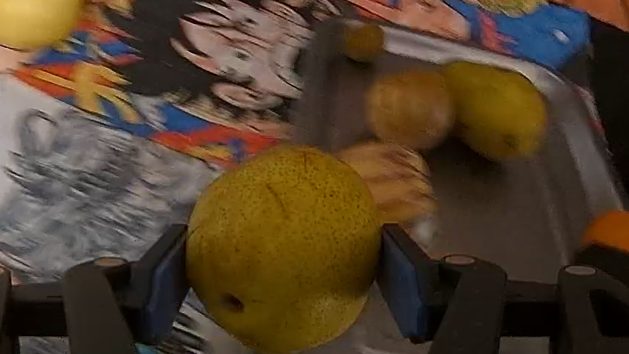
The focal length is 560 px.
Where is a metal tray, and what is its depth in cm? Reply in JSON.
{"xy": [521, 216], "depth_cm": 27.5}
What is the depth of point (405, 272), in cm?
11.2
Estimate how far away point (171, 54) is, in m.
0.326
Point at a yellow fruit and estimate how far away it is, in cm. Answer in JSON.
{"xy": [285, 236], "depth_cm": 12.2}
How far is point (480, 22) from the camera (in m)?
0.424
